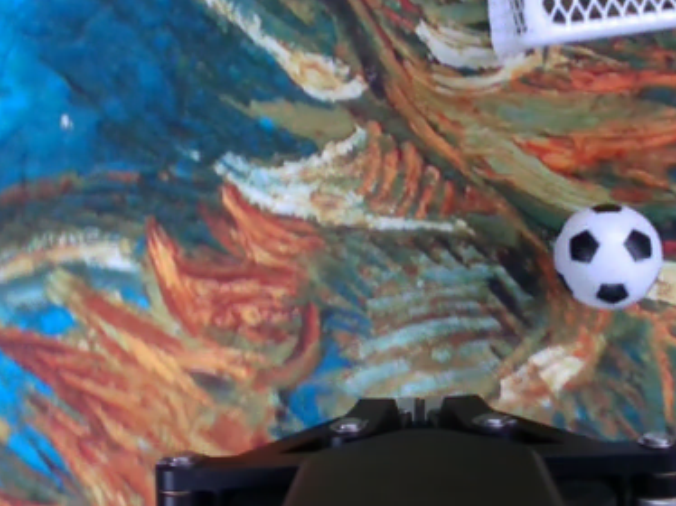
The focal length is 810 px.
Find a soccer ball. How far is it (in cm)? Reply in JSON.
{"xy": [610, 255], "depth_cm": 26.0}
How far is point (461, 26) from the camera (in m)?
0.282
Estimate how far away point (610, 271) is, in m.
0.260
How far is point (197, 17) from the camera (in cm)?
27.9
